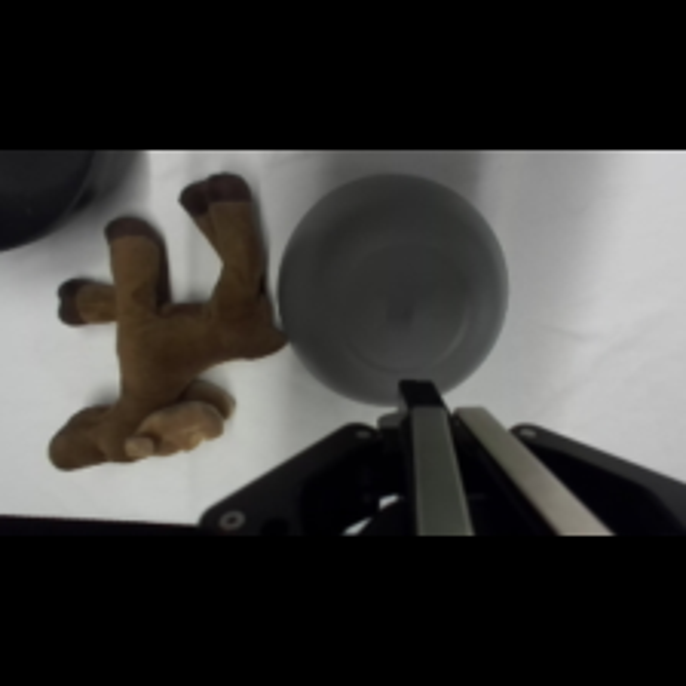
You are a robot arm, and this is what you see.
Where along the depth axis is the spot at pixel <13, 286>, counting from the camera, in centimeters?
~27.9 cm
What's the depth of the spot at pixel <307, 430> in this frame, in centimeters?
~32.2 cm
For the log: distance between the spot at pixel <307, 430> and the spot at pixel <13, 286>, in centimeters?
~25.1 cm
For the spot at pixel <307, 271> and the spot at pixel <353, 445>, which is farther from the camera?
the spot at pixel <307, 271>
what is distance of the spot at pixel <197, 414> to the camera
Answer in centimeters.
~26.3 cm
depth from camera for the spot at pixel <620, 182>
Answer in centimeters.
~27.6 cm
